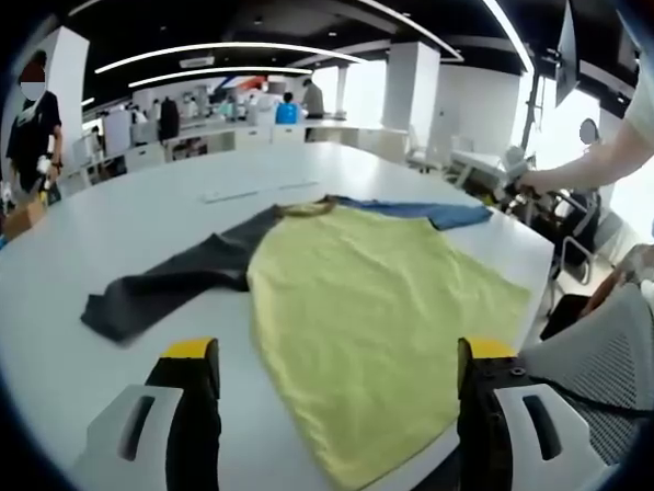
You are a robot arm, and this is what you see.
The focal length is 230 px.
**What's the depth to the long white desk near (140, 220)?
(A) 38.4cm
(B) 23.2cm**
(A) 38.4cm

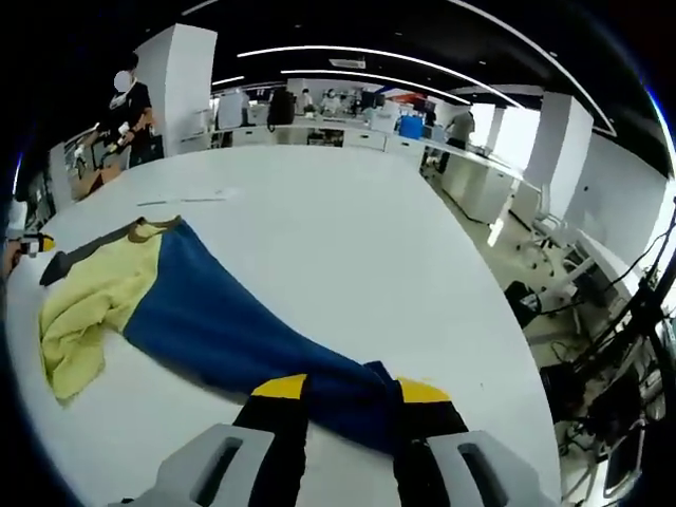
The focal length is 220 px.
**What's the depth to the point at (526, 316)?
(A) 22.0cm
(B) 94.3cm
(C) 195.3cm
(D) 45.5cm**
(B) 94.3cm

